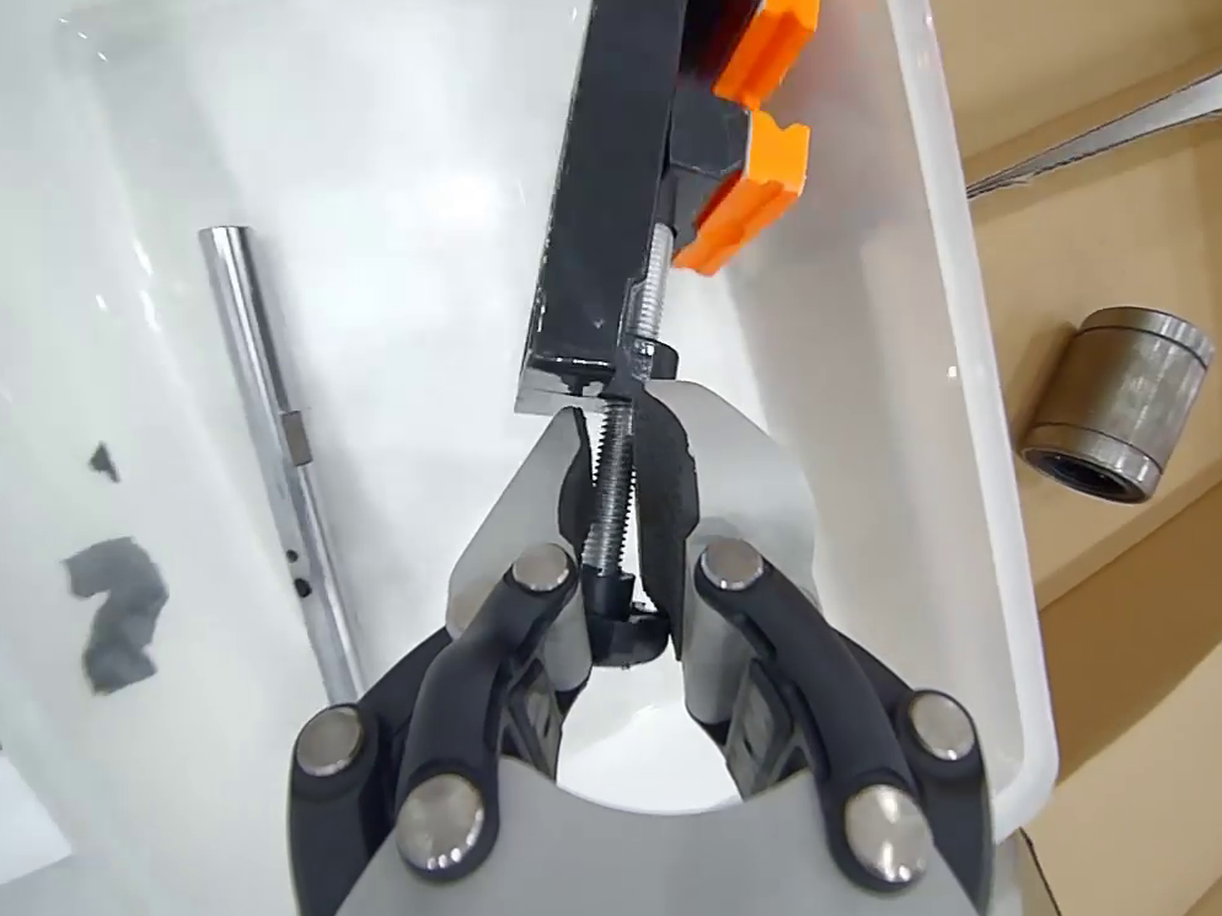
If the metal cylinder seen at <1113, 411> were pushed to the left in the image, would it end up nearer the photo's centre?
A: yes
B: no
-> A
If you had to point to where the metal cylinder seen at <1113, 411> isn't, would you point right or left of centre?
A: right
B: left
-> B
